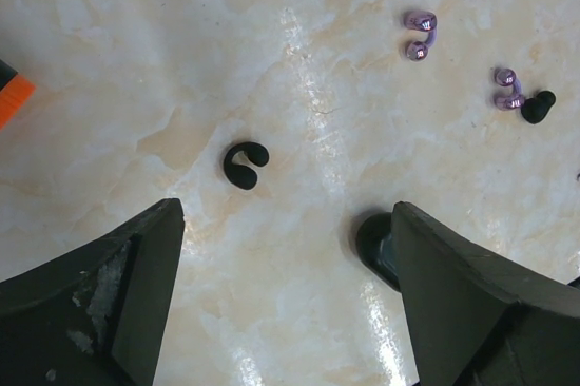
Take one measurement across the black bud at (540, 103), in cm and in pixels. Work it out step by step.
True size: about 2.7 cm
Opposite edges: (525, 119), (551, 93)
Size in pixels = sqrt((551 - 525)^2 + (119 - 93)^2) = 37 px
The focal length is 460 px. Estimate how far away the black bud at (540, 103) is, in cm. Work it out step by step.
Depth = focal length * true size / size in pixels = 460 * 2.7 / 37 = 33.6 cm
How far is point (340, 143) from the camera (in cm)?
28.2
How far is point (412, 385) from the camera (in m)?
0.347
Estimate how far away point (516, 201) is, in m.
0.349
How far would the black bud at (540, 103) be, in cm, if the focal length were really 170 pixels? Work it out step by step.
Depth = focal length * true size / size in pixels = 170 * 2.7 / 37 = 12.4 cm
